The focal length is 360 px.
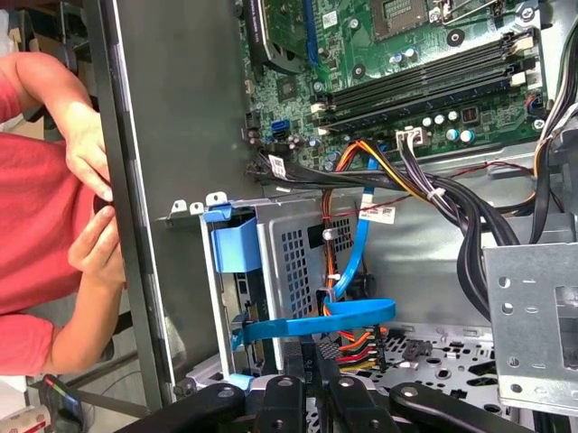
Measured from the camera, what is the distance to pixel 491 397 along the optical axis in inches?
8.13

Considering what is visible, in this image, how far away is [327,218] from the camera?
0.879ft

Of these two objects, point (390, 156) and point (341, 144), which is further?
point (341, 144)

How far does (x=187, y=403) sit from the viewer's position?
101 millimetres

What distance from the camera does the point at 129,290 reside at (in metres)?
0.24

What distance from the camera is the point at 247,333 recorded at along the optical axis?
15.8 cm

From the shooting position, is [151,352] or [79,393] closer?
[151,352]

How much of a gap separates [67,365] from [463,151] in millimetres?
733

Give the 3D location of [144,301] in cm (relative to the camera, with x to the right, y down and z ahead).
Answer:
(-9.4, 5.4, 23.6)

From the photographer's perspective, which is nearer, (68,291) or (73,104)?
(73,104)

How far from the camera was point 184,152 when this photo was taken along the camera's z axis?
28.2 cm

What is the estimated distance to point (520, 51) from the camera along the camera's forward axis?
227 mm

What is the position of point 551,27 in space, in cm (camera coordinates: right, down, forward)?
(17.3, -12.6, 23.2)

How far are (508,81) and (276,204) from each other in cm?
16.7

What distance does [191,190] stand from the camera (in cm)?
28.3

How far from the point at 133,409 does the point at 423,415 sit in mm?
911

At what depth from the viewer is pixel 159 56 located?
266mm

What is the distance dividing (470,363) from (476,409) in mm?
177

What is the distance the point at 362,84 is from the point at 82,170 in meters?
0.37

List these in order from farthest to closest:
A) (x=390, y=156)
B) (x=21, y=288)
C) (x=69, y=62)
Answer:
(x=69, y=62)
(x=21, y=288)
(x=390, y=156)

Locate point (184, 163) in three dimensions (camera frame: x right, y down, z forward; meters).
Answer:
(-0.080, -0.044, 0.280)

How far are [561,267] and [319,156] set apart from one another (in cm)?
22.9

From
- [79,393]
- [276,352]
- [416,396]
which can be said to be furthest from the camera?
[79,393]
